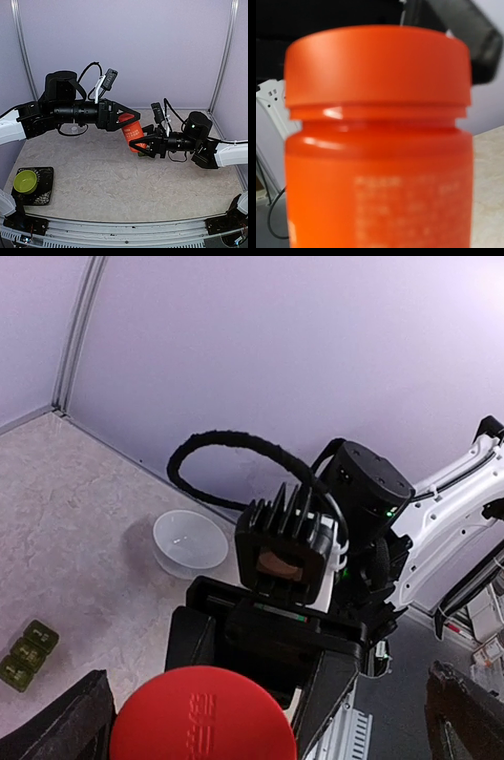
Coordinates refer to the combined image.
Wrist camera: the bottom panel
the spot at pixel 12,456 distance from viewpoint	58.6 cm.
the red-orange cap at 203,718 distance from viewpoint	8.4 cm.
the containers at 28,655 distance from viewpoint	35.0 cm.
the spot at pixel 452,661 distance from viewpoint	68.0 cm.
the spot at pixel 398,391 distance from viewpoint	58.4 cm.
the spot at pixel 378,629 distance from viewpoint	50.1 cm.
